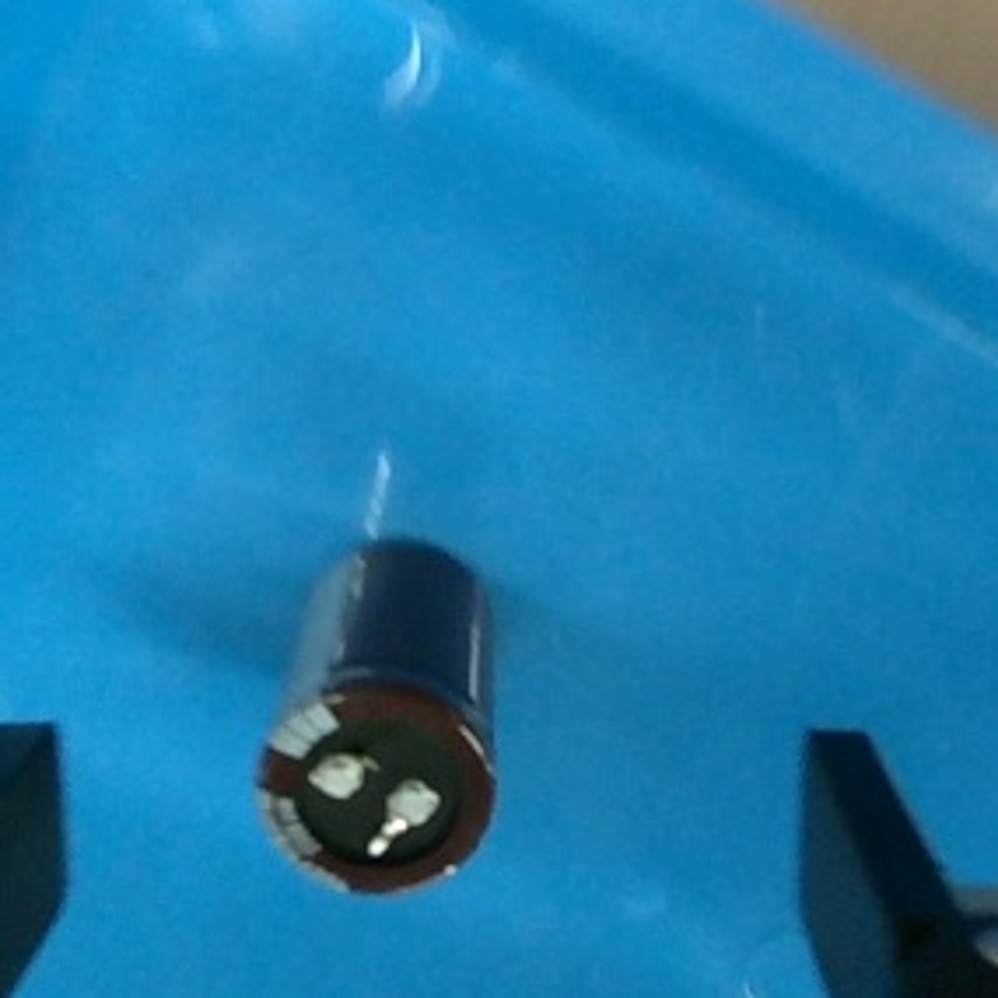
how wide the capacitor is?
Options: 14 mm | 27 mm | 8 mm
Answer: 27 mm
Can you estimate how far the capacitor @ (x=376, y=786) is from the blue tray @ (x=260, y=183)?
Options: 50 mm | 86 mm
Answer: 86 mm
